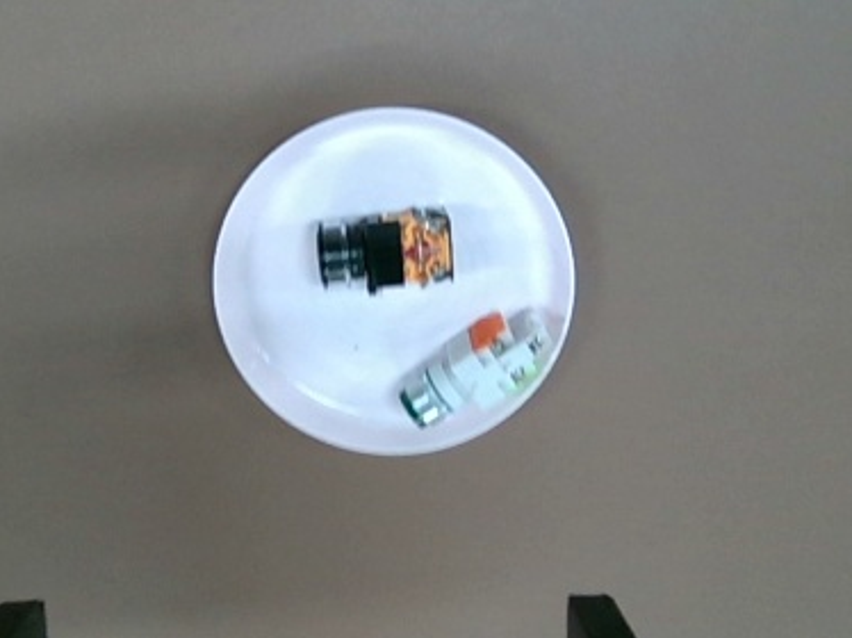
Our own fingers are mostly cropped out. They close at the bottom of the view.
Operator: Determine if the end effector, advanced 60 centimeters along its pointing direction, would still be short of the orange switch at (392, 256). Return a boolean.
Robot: false
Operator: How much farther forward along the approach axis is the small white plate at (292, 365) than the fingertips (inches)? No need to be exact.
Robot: 12 inches
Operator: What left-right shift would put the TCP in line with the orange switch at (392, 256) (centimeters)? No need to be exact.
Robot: right: 3 centimeters
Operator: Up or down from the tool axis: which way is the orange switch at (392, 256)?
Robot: up
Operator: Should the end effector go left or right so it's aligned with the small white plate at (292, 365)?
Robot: left
